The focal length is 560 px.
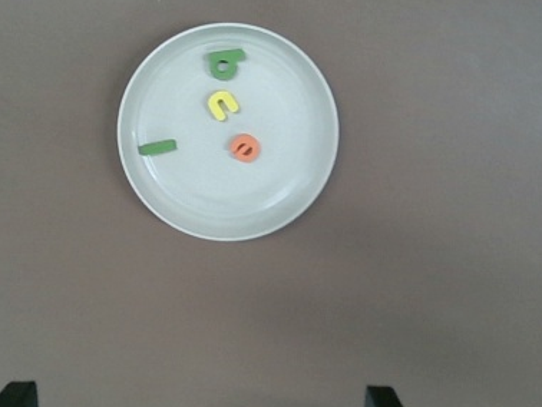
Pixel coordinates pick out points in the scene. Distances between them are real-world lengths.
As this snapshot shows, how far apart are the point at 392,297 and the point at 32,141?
39.1 centimetres

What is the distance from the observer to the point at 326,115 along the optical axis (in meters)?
0.51

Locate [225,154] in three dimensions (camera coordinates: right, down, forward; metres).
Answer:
(-0.043, -0.047, 0.523)

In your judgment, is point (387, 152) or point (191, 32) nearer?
point (191, 32)

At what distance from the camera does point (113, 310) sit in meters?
0.56

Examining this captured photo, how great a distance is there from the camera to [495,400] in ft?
2.09

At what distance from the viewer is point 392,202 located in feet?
1.83

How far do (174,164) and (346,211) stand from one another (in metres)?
0.17

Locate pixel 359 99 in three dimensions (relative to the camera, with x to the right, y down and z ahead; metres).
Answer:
(0.082, -0.098, 0.525)

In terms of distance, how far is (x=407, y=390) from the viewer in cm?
62.1

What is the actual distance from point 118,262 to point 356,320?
0.25 m

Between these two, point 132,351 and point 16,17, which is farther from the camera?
point 132,351

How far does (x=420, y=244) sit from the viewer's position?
573 millimetres

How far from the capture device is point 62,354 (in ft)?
1.88

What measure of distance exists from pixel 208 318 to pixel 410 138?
27.3cm

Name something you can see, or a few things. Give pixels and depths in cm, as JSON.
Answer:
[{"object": "beige plate", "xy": [283, 185], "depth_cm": 53.5}]

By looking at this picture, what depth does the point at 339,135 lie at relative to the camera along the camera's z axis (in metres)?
0.53
